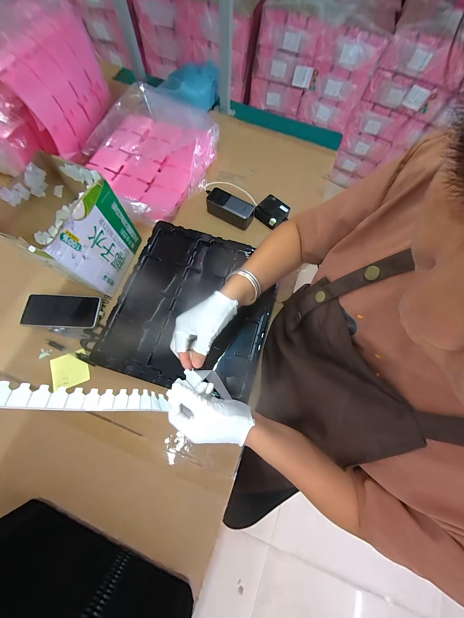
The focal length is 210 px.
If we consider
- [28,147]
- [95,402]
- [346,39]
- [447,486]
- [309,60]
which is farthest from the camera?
[309,60]

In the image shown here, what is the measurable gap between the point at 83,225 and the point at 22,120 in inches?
16.30

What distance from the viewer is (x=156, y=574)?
35.6 cm

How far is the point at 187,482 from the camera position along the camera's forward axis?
1.384 ft

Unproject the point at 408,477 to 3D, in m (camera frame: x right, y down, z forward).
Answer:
(0.176, 0.168, 0.209)

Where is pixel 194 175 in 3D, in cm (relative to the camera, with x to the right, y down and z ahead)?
(-10.9, -38.6, 60.4)

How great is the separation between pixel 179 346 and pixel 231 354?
15.7 cm

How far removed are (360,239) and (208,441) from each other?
333mm

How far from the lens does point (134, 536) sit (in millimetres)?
383

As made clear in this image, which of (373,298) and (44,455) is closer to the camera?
(373,298)

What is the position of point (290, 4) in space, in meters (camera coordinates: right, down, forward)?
(0.301, -1.561, 1.076)

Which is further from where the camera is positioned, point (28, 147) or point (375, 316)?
point (28, 147)

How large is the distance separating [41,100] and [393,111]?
1642 mm

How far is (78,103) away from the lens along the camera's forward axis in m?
0.588

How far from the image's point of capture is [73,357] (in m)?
0.481

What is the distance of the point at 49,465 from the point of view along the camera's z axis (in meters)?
0.397

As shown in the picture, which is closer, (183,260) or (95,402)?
(95,402)

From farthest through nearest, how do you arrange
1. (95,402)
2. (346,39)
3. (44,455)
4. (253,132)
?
(346,39) > (253,132) > (44,455) > (95,402)

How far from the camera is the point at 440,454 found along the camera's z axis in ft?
0.602

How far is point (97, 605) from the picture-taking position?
0.958 feet

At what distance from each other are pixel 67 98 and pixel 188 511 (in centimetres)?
102.9

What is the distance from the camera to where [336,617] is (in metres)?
1.213

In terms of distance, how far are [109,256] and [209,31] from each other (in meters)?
1.687
